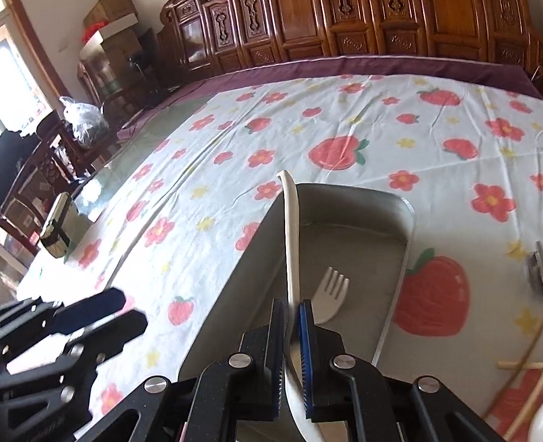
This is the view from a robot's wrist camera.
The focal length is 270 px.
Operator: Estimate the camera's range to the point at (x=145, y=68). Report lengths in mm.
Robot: I'd estimate 1414 mm.
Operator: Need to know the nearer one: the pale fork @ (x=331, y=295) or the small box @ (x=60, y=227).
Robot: I'd say the pale fork.
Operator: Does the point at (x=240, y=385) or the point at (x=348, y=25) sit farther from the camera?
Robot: It's the point at (x=348, y=25).
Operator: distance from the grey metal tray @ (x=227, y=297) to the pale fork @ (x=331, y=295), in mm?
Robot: Somewhere around 85 mm.
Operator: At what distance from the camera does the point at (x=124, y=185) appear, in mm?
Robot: The camera is 540 mm from the point at (x=124, y=185).
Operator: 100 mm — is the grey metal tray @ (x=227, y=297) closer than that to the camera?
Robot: no
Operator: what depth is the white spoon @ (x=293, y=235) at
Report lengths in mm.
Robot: 135 mm or so.
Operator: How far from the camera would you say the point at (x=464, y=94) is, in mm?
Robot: 368 mm, roughly.
